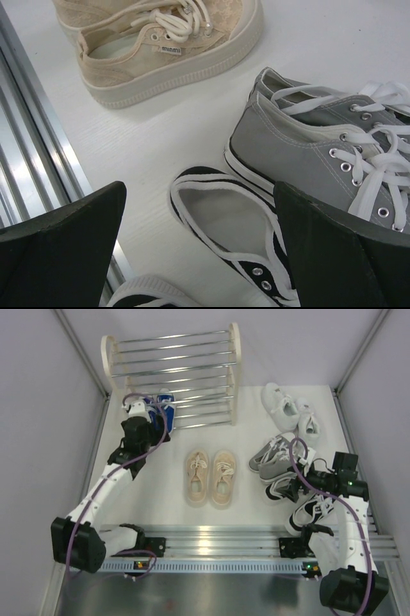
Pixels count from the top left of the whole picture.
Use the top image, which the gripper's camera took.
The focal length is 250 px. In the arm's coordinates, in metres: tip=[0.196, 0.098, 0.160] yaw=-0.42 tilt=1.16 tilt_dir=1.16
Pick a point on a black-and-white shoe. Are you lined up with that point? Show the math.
Black-and-white shoe: pixel (217, 218)
Spot straight below the gripper: (203, 209)
Offset right in the picture ≈ 0.016 m
Offset up in the picture ≈ -0.011 m
Picture right, in the arm's axes = (cos(yaw), sin(yaw)) = (cos(-0.42), sin(-0.42)) = (0.913, -0.408)
Picture up, in the arm's axes = (-sin(yaw), cos(yaw)) = (0.408, 0.913)
Move = offset right × picture right + offset up × picture up = 0.016 × (0.913, -0.408) + (-0.011) × (0.408, 0.913) = (0.010, -0.017) m
Goal = tip + move = (0.196, 0.098) + (0.010, -0.017) = (0.206, 0.081) m
Length of the move = √(0.010² + (-0.017)²) = 0.01972 m
Lined up (within 0.02 m)? 0.01972 < 0.02, so yes
